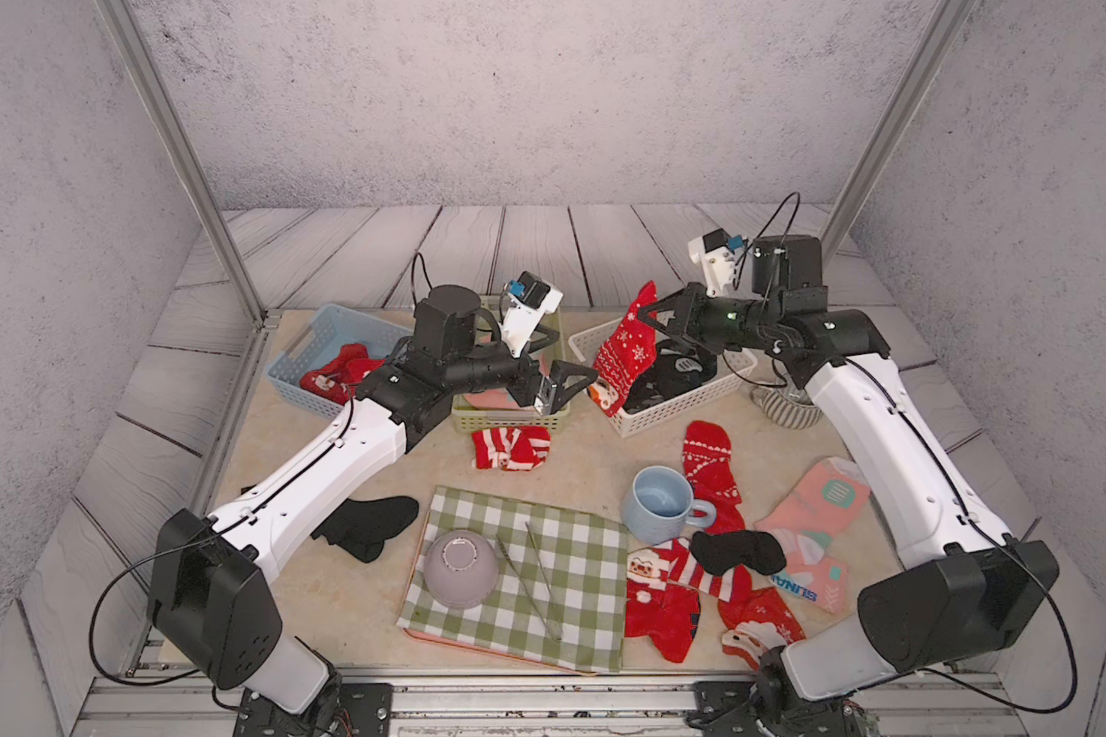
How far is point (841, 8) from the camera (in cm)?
82.8
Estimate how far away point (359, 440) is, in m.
0.521
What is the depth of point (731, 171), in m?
1.031
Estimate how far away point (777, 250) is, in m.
0.573
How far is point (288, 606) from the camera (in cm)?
84.5
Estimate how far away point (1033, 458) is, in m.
0.719
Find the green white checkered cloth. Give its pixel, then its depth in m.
(560, 591), 0.850 m
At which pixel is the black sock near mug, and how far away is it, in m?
(763, 551), 0.858 m
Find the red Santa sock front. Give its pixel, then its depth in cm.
(752, 617), 80.6 cm
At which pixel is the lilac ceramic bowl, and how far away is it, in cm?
(461, 565), 81.0 cm
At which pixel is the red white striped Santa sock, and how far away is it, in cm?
(718, 552), 87.6 cm
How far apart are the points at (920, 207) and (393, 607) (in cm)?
103.0
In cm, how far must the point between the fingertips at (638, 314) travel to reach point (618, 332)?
4.6
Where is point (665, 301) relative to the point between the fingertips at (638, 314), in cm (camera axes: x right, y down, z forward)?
2.5, -1.4, -3.9
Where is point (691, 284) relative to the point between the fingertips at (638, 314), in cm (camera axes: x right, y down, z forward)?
3.8, -2.8, -9.6
